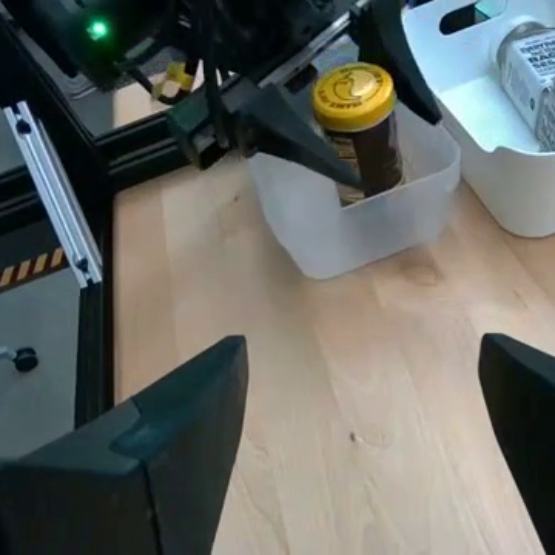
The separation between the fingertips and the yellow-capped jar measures 8.4 in.
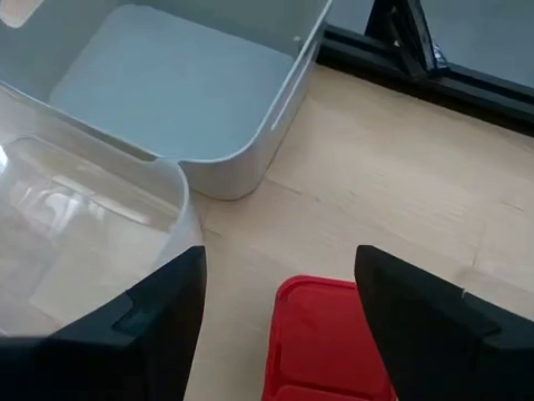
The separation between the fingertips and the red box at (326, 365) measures 2.1 in.
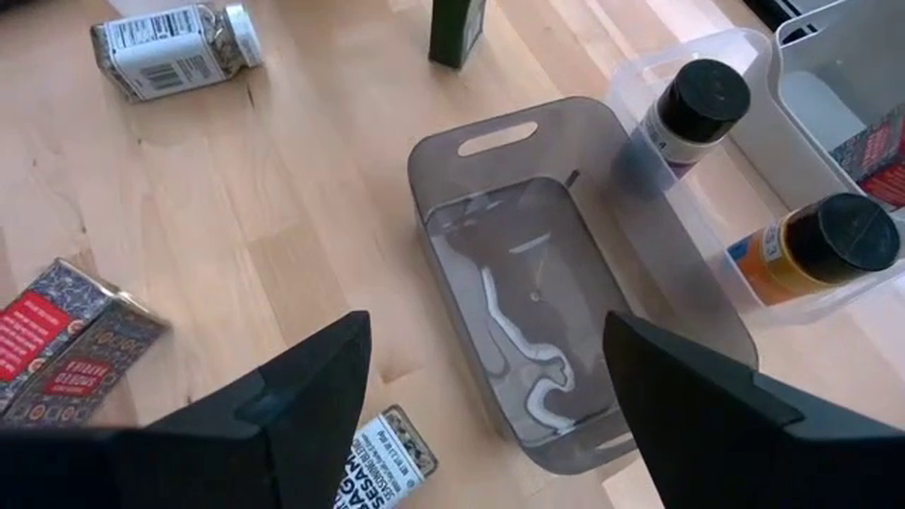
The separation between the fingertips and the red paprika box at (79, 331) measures 9.3 in.
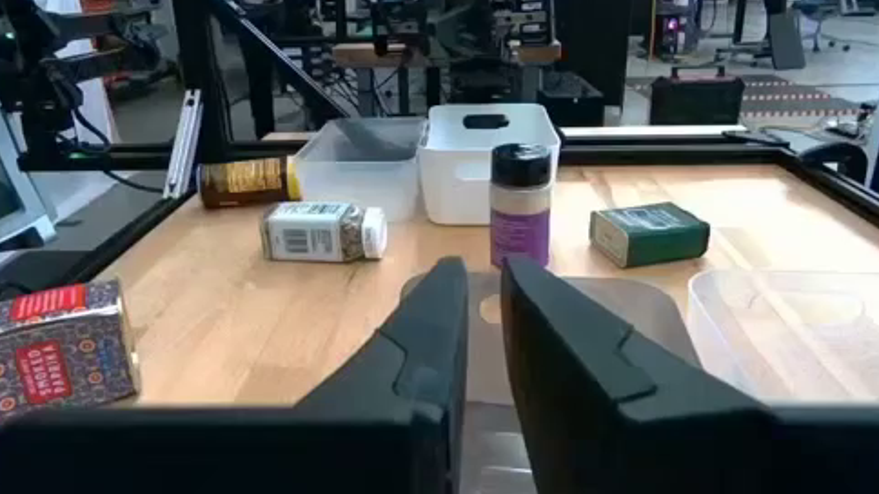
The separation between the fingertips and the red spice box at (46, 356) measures 12.7 in.
